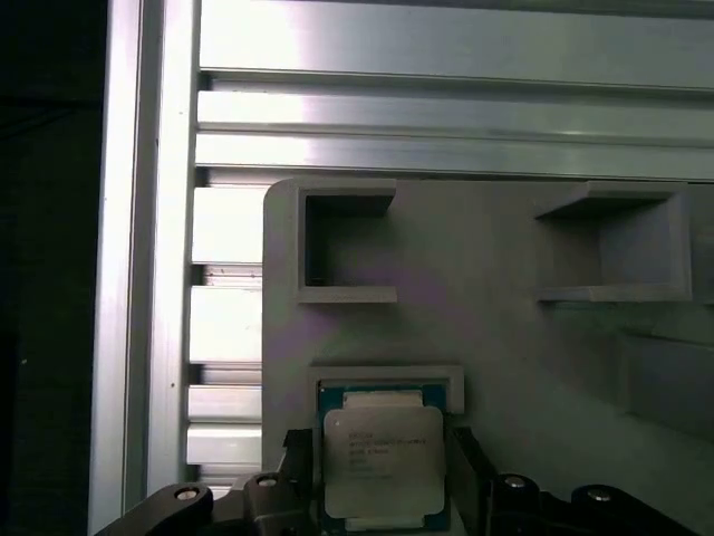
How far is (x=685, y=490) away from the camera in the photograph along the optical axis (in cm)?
17.7

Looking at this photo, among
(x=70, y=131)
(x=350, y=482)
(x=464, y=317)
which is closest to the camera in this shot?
(x=350, y=482)

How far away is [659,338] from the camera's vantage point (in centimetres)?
16.2

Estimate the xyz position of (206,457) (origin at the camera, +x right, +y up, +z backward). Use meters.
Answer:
(-0.060, -0.075, -0.178)

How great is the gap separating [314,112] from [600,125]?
0.403 ft

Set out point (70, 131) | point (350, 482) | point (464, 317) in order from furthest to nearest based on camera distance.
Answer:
1. point (70, 131)
2. point (464, 317)
3. point (350, 482)

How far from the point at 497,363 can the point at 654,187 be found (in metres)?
0.08

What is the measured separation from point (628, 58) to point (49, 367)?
3.904 feet

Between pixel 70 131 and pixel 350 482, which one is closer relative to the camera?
pixel 350 482

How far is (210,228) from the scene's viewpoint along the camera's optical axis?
0.18 meters

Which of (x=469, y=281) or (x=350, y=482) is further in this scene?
(x=469, y=281)

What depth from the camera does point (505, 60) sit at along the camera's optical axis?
0.19 metres

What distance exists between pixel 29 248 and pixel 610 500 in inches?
48.17

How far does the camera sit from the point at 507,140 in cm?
18.7

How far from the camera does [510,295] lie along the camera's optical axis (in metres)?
0.18

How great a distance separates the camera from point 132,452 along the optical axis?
0.580 ft

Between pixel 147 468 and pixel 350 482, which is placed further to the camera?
pixel 147 468

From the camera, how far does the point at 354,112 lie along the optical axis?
0.607 feet

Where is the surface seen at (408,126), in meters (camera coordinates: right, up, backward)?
(0.023, 0.061, -0.186)

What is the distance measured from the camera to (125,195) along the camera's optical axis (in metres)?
0.18

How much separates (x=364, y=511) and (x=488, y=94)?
0.17 metres

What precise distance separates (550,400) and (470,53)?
0.15 metres

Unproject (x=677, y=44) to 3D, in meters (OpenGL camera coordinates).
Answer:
(0.140, 0.099, -0.190)
